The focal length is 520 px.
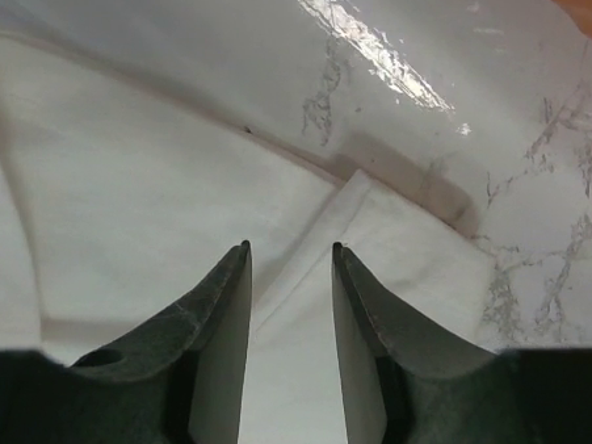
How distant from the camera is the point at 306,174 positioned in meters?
0.189

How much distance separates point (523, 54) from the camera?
184 mm

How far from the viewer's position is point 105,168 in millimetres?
174

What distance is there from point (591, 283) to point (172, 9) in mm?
222

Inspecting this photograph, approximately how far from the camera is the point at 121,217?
18.4cm

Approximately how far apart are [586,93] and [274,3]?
128 mm

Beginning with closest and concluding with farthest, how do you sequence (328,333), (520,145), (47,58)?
(47,58) → (520,145) → (328,333)

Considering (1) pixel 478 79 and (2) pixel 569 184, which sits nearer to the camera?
(1) pixel 478 79

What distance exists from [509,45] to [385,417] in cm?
15.7

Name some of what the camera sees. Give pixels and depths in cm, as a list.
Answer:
- cloth (116, 212): 18.2 cm

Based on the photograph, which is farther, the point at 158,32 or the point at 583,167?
the point at 583,167

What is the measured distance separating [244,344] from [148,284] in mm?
74

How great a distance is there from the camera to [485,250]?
223 mm

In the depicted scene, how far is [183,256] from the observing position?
19.6cm

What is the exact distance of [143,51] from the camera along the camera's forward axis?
15.9 centimetres

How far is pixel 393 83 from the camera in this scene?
18.0 cm

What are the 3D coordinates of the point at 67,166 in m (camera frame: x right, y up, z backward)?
(-0.077, 0.019, -0.171)

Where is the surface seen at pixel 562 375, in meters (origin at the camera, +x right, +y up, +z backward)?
(0.017, -0.010, -0.034)
